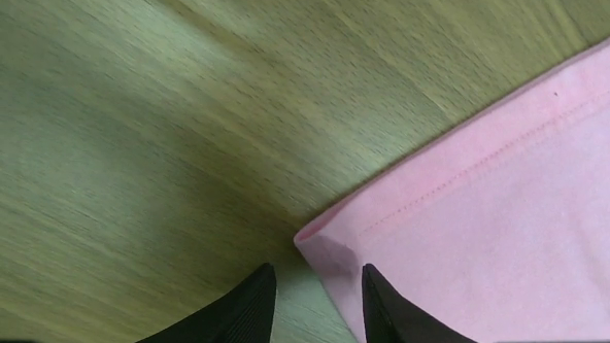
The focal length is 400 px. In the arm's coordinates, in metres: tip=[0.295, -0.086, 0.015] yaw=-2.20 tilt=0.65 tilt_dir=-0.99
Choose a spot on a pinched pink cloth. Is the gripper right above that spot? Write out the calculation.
Pinched pink cloth: pixel (516, 229)
Spot straight below the gripper: (312, 262)
Error right in the image ≈ 0.090 m
Error up in the image ≈ 0.006 m
Image right, in the arm's axes = (cos(yaw), sin(yaw)) = (cos(-2.20), sin(-2.20)) = (-0.589, -0.808)
Image up, in the arm's axes = (-sin(yaw), cos(yaw)) = (0.808, -0.589)
Move = error right × image right + error up × image up = 0.090 × (-0.589, -0.808) + 0.006 × (0.808, -0.589) = (-0.048, -0.076) m
Target = tip + move = (0.295, -0.086) + (-0.048, -0.076) = (0.247, -0.162) m
Length of the move = √((-0.048)² + (-0.076)²) = 0.090 m
Lined up (within 0.02 m)? 0.090 ≥ 0.02, so no
